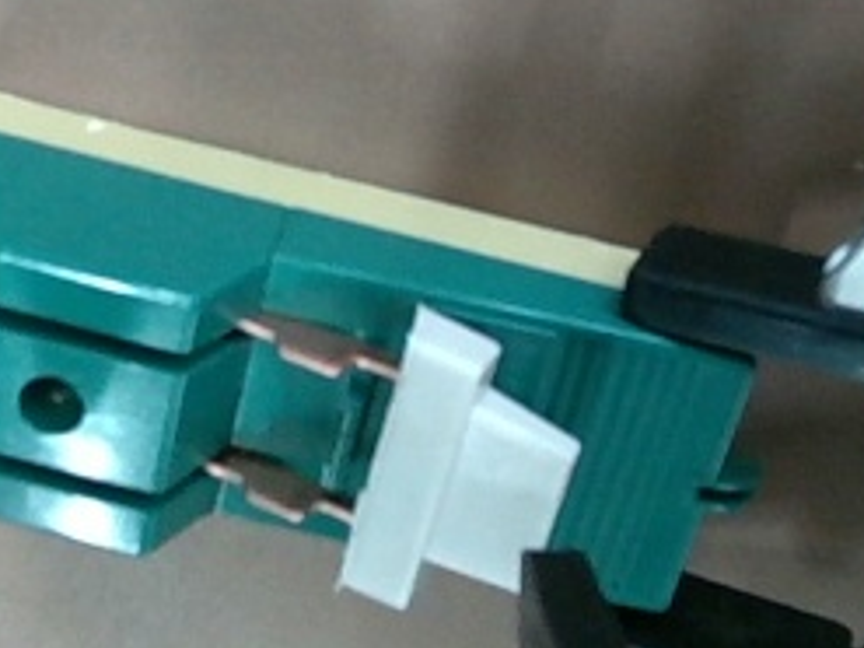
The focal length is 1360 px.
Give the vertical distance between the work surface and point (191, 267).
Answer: It's 4.0 cm up.
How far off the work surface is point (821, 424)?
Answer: It's 0.0 cm up.
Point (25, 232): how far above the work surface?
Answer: Its height is 4.1 cm.
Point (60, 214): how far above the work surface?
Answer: Its height is 3.5 cm.
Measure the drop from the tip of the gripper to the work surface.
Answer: The drop is 6.1 cm.
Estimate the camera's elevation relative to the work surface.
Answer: It's 19.5 cm up.
